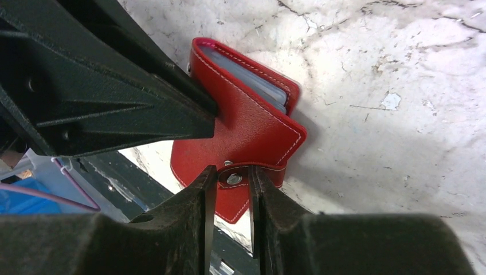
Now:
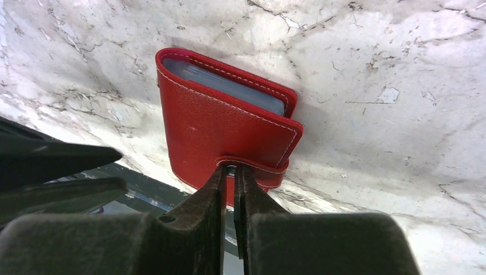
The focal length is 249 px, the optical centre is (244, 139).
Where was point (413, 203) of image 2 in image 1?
hidden
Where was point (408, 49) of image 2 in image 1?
[410, 54]
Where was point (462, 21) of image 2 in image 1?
[458, 29]
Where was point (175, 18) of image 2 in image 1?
[218, 13]
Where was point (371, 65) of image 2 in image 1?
[376, 67]
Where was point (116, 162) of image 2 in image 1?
[127, 157]
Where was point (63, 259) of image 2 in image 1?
on the gripper
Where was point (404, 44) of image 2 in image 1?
[407, 48]
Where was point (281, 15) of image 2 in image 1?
[303, 16]
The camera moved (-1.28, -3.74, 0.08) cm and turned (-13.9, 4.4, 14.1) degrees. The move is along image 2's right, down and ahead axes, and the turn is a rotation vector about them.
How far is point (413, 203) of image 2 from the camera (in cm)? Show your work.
Same point in image 1: hidden, so can't triangulate
Estimated depth ≈ 13.8 cm
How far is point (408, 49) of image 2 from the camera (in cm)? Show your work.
Same point in image 1: (410, 54)
Lens distortion: small
Without the rotation = (410, 54) rotated by (13.9, -4.4, -14.1) degrees = (370, -56)
Shift in y = -56 − 49 = -105 px
Pixels from centre = -56 − 139 = -195 px
Depth = (focal length × move down − pixels from centre × move ahead) / shift = (249 × (-3.74) − (-195) × 0.08) / (-105) = (-931.26 − (-15.6)) / (-105) = -915.66 / (-105) = 8.7 cm
